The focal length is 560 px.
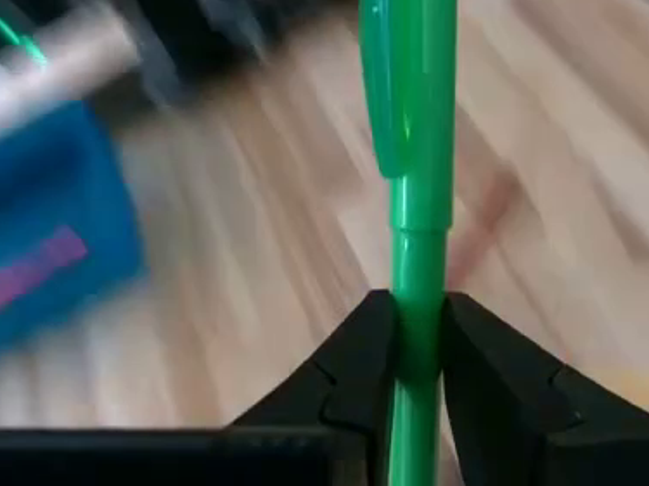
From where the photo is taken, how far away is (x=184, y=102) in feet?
1.86

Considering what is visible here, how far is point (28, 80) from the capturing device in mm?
664

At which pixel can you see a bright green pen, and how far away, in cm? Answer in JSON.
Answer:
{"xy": [411, 166], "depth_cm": 9.4}

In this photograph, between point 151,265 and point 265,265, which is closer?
point 265,265

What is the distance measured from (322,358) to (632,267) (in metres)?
0.34

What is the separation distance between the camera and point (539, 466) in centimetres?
6.2

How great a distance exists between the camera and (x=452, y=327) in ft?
0.31

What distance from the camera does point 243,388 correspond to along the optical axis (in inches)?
16.23

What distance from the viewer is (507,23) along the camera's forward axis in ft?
1.56

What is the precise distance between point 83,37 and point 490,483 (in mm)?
718

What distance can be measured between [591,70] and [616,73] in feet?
0.07

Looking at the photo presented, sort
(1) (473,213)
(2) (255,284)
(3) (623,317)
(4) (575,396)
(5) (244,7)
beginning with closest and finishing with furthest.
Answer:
(4) (575,396), (3) (623,317), (1) (473,213), (2) (255,284), (5) (244,7)

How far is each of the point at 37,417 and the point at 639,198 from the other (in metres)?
0.48

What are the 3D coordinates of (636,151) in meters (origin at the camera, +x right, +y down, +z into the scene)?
(0.226, -0.066, 0.384)

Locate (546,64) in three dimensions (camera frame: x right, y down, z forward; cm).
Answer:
(18.3, -14.7, 44.2)

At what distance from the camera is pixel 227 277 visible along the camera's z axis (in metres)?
0.46

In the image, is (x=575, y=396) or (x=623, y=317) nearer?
(x=575, y=396)

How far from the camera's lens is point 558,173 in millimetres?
398
